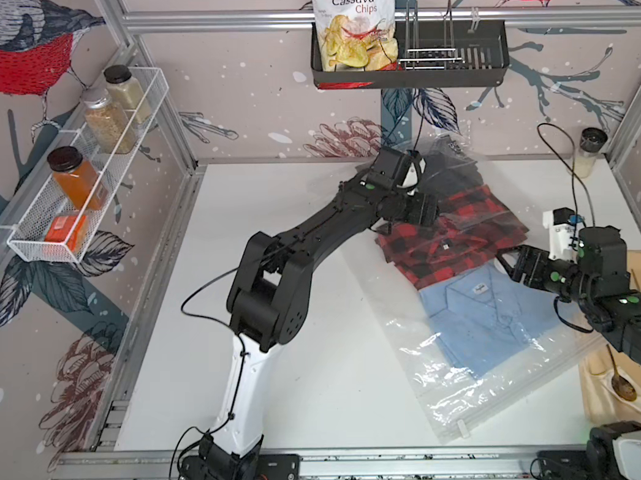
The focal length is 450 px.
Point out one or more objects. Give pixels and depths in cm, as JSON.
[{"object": "pepper grinder black cap", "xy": [592, 140], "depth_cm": 111.6}, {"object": "orange sauce jar", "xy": [73, 174], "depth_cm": 67.2}, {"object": "spice jar black lid", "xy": [116, 74], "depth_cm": 81.7}, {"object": "small orange box", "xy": [62, 229], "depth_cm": 68.4}]
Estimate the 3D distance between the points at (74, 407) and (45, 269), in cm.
26.6
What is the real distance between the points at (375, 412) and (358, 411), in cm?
3.4
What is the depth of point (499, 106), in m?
1.190
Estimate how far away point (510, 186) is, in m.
1.164
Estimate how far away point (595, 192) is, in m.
1.167
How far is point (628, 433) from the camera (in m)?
0.647
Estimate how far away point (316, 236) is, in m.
0.618
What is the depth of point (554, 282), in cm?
73.1
